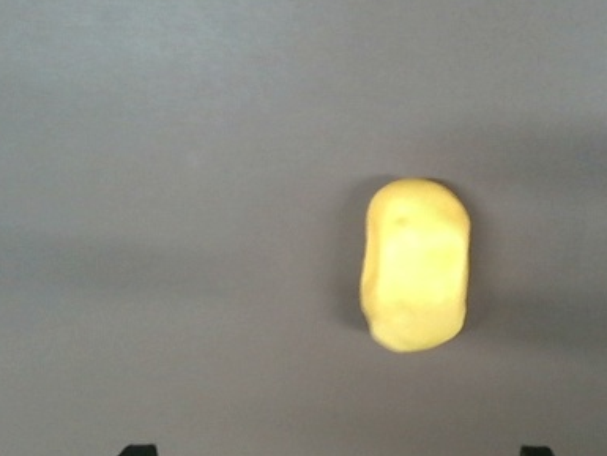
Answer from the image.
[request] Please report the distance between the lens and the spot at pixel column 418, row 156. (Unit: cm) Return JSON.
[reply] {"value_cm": 31.8}
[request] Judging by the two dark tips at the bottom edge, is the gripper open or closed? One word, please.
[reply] Open
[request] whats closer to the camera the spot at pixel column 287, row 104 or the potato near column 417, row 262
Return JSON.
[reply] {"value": "potato near column 417, row 262"}
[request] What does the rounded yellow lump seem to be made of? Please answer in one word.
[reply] Clay
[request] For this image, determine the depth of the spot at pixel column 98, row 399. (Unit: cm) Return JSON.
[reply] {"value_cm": 38.1}
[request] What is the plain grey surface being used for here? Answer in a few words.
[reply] Holding up the yellow object
